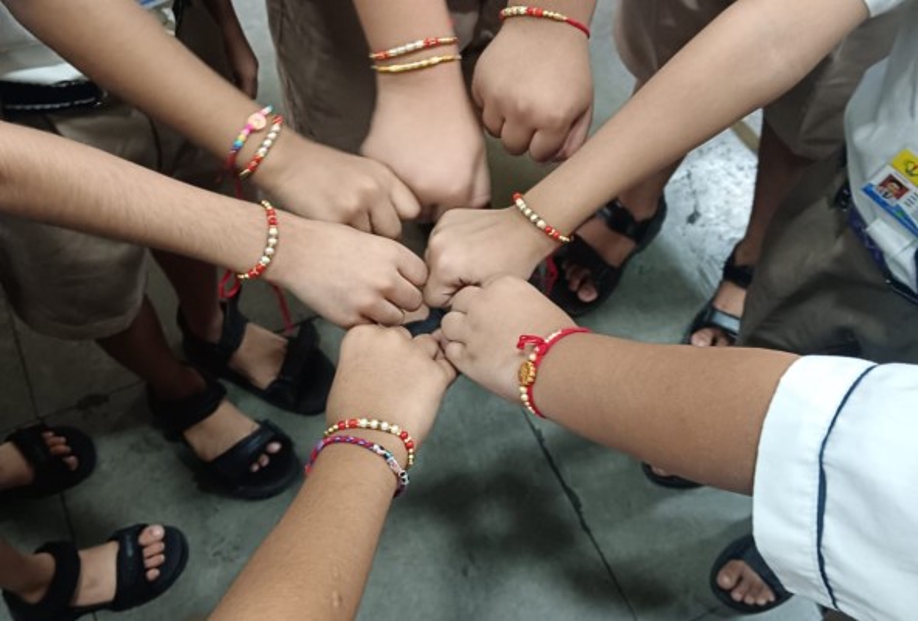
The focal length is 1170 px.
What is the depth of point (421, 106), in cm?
82.6
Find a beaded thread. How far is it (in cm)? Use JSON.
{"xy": [377, 427], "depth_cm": 75.9}
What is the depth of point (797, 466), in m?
0.604
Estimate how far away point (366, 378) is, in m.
0.777
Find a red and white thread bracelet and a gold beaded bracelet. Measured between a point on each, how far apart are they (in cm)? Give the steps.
Red and white thread bracelet: at (369, 447), depth: about 74.4 cm
Gold beaded bracelet: at (417, 64), depth: about 81.7 cm
Offset across the image: about 26.1 cm
Depth offset = 81.7 - 74.4 = 7.3 cm
Straight-line distance = sqrt(offset across the image^2 + depth offset^2) = sqrt(26.1^2 + 7.3^2) = 27.1 cm
